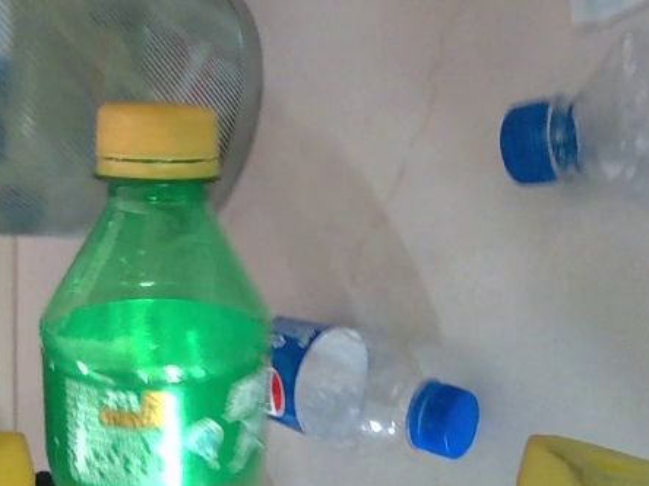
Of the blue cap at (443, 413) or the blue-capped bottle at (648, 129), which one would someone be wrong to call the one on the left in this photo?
the blue-capped bottle
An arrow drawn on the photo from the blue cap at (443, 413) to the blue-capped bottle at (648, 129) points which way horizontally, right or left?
right
